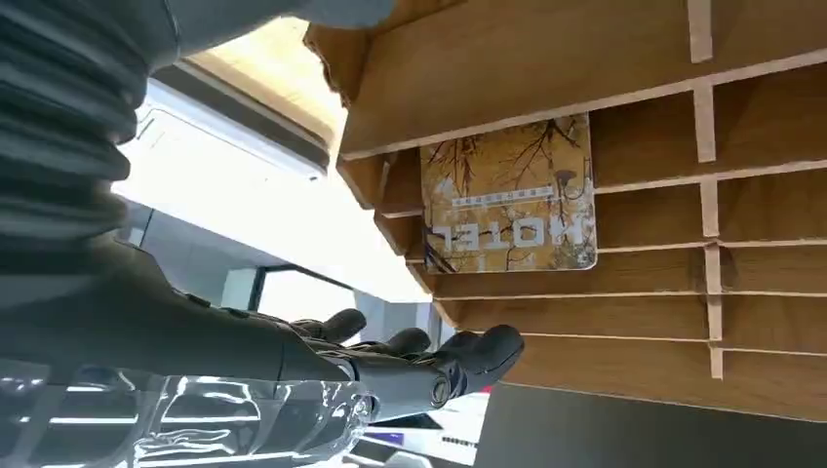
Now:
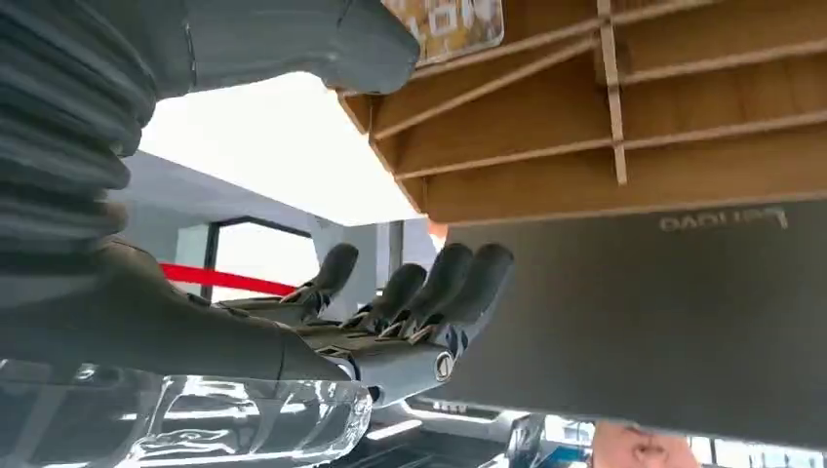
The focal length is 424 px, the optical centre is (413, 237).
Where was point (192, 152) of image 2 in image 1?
[251, 232]
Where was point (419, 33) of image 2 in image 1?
[501, 239]
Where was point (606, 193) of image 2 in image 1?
[694, 381]
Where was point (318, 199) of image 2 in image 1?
[365, 277]
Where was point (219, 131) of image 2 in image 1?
[279, 219]
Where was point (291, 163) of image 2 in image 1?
[343, 247]
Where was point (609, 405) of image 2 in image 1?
out of view
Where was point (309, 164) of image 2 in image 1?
[361, 249]
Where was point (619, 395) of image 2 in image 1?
out of view
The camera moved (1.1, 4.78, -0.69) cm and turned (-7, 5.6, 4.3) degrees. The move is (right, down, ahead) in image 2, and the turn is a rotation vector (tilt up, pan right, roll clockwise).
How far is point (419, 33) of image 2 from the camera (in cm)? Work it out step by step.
Match in image 1: (501, 239)
Lens distortion: small
Without the rotation = (501, 239) rotated by (7, -5.6, -4.3) degrees = (457, 182)
Disparity in y = 182 − 33 = 149 px
Pixels from centre = 182 − 237 = -55 px
Depth = (focal length × move down − pixels from centre × move ahead) / disparity = (424 × 4.78 − (-55) × (-0.69)) / 149 = (2026.72 − 37.95) / 149 = 1988.77 / 149 = 13.3 cm
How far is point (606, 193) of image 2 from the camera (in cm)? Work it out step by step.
Match in image 1: (694, 381)
Lens distortion: small
Without the rotation = (694, 381) rotated by (7, -5.6, -4.3) degrees = (638, 301)
Disparity in y = 301 − 193 = 108 px
Pixels from centre = 301 − 237 = 64 px
Depth = (focal length × move down − pixels from centre × move ahead) / disparity = (424 × 4.78 − 64 × (-0.69)) / 108 = (2026.72 − (-44.16)) / 108 = 2070.88 / 108 = 19.2 cm
